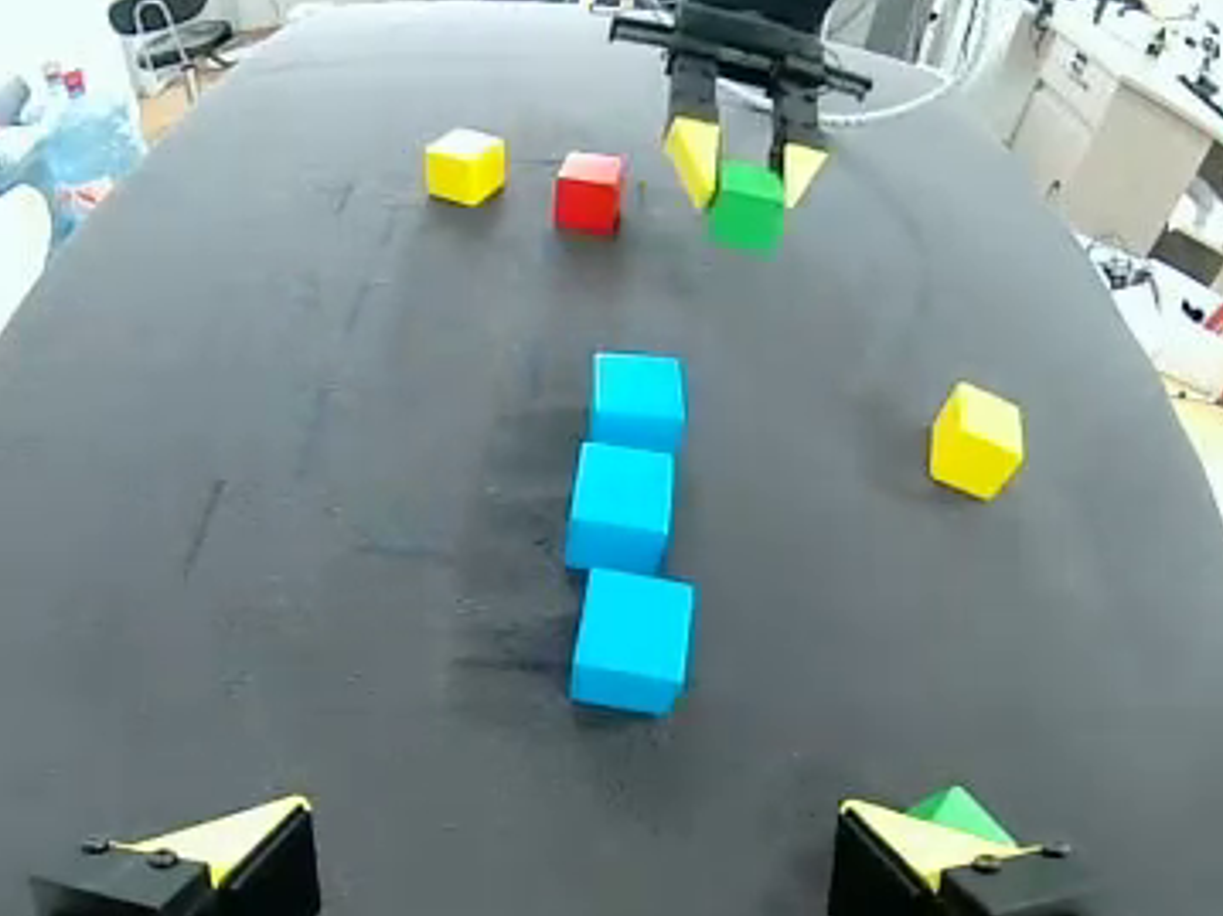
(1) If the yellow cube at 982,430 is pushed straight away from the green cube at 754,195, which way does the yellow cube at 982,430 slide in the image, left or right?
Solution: right
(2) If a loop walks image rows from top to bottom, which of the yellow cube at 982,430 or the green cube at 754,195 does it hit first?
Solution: the green cube
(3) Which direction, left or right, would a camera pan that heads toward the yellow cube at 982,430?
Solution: right
